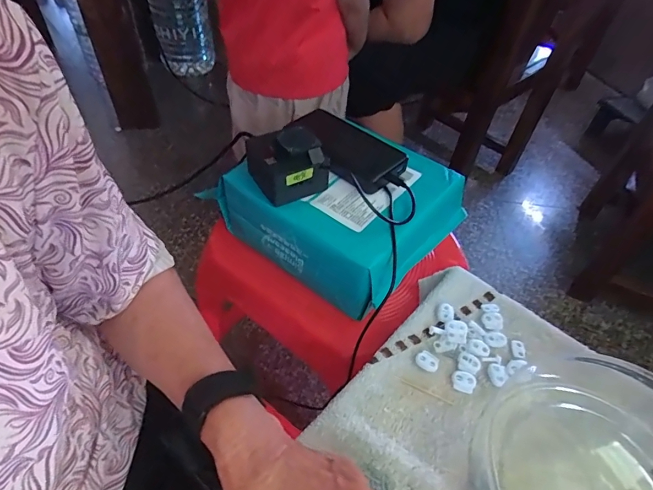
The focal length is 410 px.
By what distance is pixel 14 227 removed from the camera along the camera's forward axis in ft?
0.712

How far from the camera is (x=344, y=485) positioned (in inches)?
9.99

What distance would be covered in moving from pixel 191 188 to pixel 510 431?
1082 millimetres

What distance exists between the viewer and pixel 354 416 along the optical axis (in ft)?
1.192

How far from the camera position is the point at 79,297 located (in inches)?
12.27

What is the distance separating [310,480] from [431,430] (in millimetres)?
150

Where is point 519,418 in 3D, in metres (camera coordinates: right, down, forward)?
(0.174, 0.156, 0.371)

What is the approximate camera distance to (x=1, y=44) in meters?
0.185

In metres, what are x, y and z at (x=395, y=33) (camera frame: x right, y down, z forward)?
(0.141, -0.431, 0.842)

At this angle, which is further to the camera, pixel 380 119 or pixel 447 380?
pixel 380 119

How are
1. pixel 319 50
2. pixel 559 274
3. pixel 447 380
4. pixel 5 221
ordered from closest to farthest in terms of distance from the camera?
pixel 5 221
pixel 447 380
pixel 319 50
pixel 559 274

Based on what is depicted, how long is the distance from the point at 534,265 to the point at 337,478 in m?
1.052

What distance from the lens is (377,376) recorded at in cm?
39.0

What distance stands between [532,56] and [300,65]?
723 mm

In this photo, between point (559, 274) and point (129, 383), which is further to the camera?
point (559, 274)

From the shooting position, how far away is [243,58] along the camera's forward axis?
29.63 inches

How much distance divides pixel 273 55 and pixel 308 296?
1.493 feet

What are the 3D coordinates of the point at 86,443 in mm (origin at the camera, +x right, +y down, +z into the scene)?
(-186, 154, 316)

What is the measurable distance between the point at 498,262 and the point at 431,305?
2.612ft

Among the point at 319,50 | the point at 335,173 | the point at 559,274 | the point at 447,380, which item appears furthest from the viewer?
the point at 559,274

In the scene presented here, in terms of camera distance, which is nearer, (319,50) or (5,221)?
(5,221)

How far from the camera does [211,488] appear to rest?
0.973ft

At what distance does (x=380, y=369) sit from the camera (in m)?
0.396
